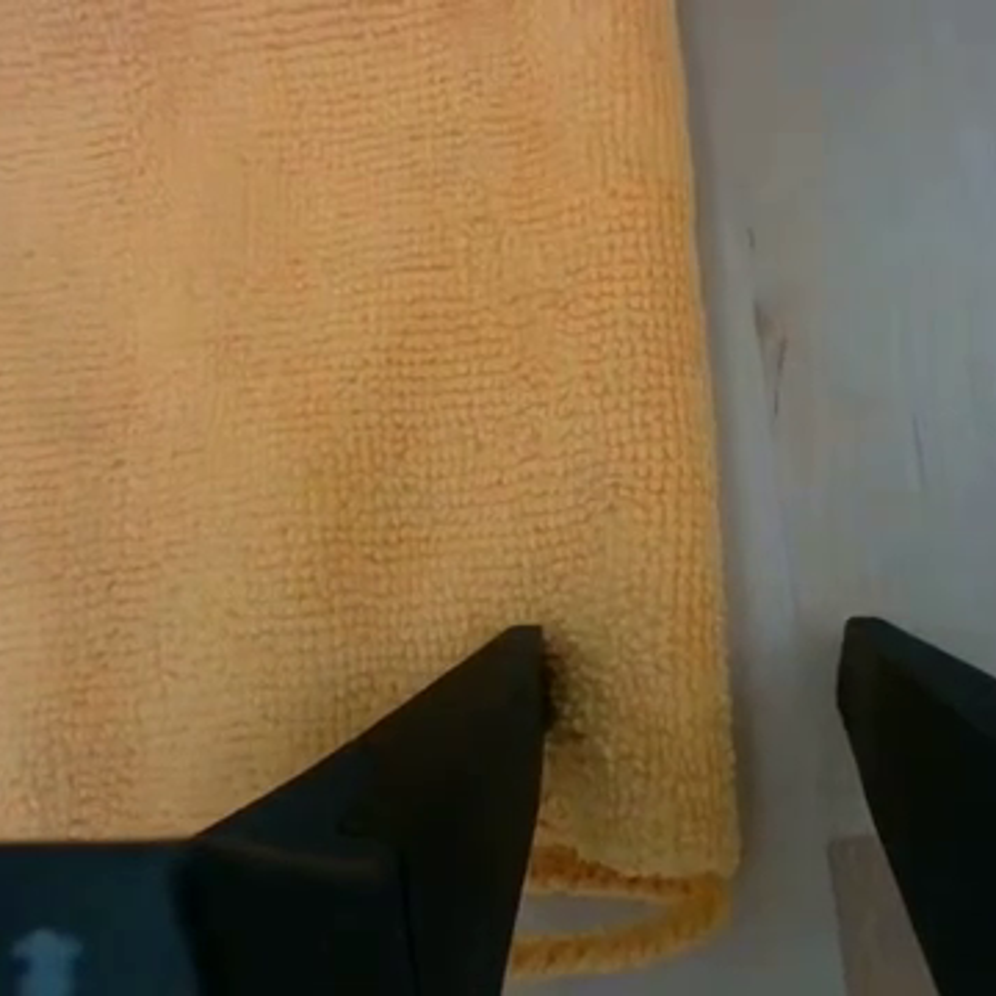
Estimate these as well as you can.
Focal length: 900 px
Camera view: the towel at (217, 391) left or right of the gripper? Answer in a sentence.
To grasp the towel at (217, 391), the jaws have to slide left.
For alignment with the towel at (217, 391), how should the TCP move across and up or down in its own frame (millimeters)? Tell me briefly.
Move 59 mm to the left and 31 mm up.
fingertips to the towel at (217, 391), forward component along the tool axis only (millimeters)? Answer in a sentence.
Along the tool axis, the towel at (217, 391) sits beyond the tool tip by 13 mm.
